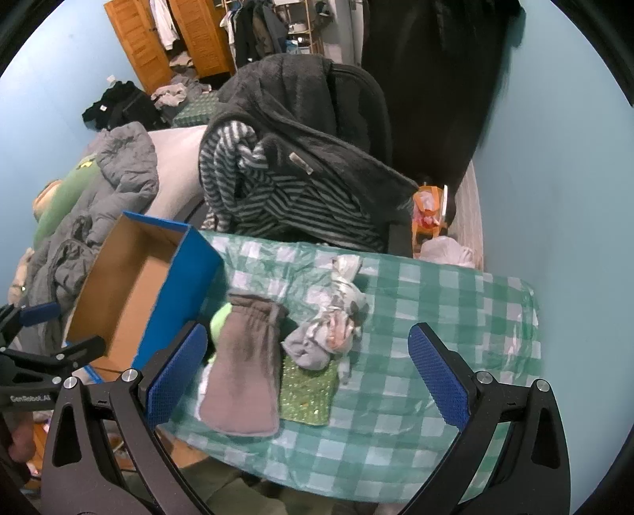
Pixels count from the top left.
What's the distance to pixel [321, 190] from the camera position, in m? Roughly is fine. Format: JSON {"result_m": 0.55}
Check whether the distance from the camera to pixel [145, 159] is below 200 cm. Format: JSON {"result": true}
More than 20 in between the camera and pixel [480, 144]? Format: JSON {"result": true}
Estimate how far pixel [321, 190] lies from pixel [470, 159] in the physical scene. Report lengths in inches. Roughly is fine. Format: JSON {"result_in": 30}
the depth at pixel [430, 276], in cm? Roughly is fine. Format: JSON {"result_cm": 36}
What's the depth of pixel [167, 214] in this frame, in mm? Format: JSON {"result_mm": 903}
